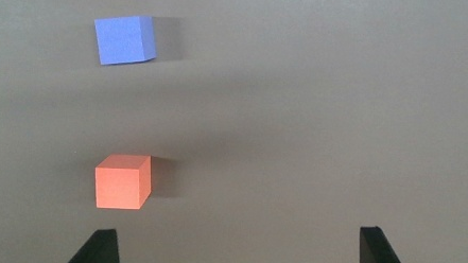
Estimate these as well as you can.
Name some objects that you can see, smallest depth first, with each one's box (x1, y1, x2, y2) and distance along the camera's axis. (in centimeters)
1. blue cube: [94, 16, 156, 65], 53.5 cm
2. orange cube: [96, 154, 152, 209], 57.3 cm

